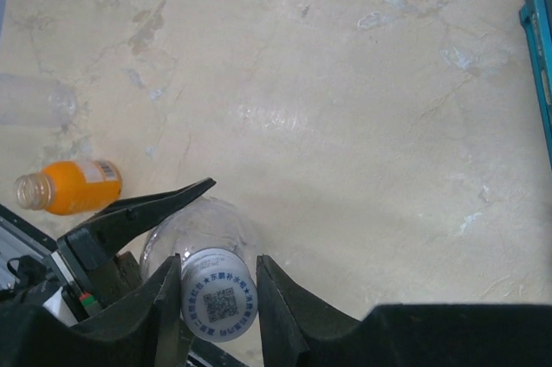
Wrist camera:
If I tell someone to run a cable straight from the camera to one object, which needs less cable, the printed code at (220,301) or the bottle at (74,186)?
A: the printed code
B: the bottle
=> A
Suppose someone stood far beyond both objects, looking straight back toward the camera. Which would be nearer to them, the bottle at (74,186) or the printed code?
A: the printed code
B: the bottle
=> B
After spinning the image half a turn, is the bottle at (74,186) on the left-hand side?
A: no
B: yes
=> A
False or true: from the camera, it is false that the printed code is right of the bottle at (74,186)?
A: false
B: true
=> A
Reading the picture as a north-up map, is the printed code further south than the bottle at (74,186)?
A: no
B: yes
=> B
